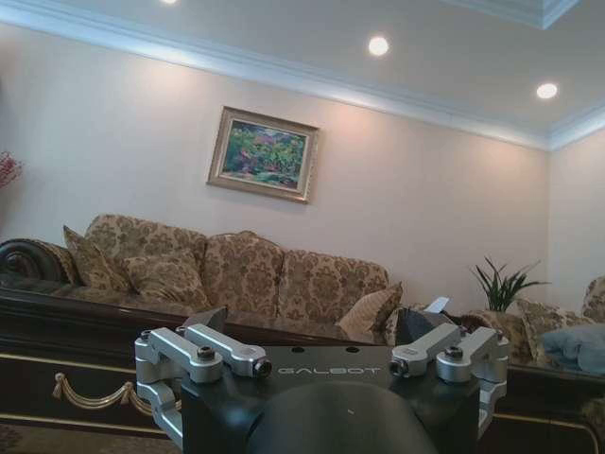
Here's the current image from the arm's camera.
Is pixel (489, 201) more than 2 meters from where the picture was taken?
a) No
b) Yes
b) Yes
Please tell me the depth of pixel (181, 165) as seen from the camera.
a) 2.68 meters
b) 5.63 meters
a) 2.68 meters
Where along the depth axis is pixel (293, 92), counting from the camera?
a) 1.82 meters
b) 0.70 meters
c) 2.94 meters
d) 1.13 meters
c) 2.94 meters
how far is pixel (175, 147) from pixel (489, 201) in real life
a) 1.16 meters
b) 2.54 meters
b) 2.54 meters
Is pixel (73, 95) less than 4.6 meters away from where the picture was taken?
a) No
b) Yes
b) Yes
